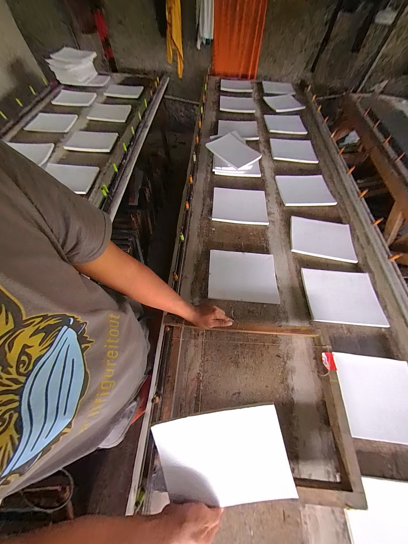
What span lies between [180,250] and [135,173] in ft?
3.862

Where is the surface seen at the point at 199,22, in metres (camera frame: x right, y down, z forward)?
(-0.039, -1.975, 1.369)

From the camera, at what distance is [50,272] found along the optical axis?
0.732 feet

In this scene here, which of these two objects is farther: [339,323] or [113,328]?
[339,323]

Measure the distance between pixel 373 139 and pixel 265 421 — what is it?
181.7 centimetres

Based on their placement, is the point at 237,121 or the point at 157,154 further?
the point at 157,154

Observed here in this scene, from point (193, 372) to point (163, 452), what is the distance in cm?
19.8

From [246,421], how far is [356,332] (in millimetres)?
514

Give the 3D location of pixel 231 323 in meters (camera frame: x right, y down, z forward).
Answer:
(0.091, 0.167, 0.568)

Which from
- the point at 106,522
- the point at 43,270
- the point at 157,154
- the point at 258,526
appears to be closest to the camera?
the point at 43,270

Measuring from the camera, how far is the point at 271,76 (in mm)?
1676

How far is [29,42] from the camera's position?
1.189m

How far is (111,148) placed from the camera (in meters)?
0.983

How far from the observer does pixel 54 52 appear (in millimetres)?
1100

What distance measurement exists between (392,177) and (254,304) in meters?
1.242

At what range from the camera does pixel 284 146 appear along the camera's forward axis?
1.040 m

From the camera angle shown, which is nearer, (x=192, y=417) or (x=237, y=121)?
(x=192, y=417)

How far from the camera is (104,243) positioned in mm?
307

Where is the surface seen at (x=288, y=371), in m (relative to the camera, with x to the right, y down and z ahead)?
(0.272, 0.320, 0.557)

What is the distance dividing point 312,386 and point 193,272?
1.805ft

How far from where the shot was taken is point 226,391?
53.1 centimetres

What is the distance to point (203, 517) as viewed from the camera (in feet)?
1.119

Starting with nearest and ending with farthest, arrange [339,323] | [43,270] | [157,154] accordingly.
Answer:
[43,270] < [339,323] < [157,154]
